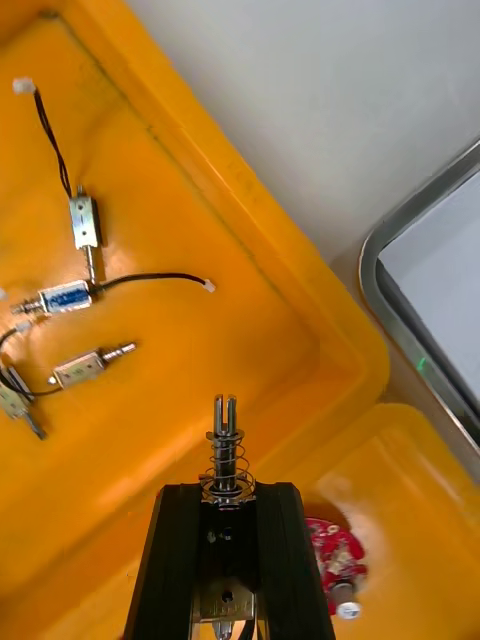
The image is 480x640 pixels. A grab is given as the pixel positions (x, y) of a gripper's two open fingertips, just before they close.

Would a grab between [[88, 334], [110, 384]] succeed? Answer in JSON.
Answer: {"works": true}

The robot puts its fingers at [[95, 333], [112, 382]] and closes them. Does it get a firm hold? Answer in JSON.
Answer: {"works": true}

